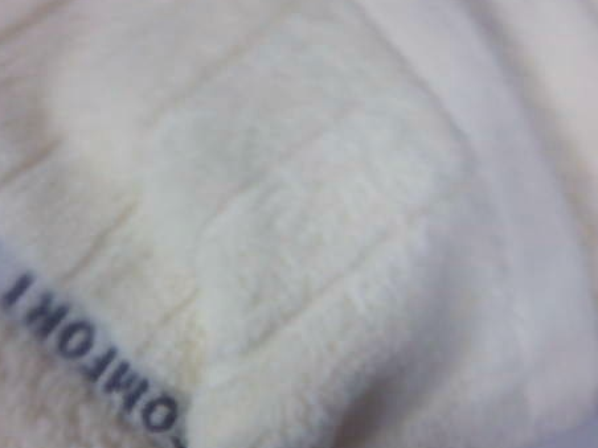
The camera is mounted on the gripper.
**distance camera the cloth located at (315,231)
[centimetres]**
10.0 cm

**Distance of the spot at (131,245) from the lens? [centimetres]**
10.1 cm

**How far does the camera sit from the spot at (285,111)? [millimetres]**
107 mm

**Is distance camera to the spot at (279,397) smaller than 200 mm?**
yes

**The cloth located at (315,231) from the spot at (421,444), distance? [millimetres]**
41 mm

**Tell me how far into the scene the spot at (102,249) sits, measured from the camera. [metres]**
0.100 m

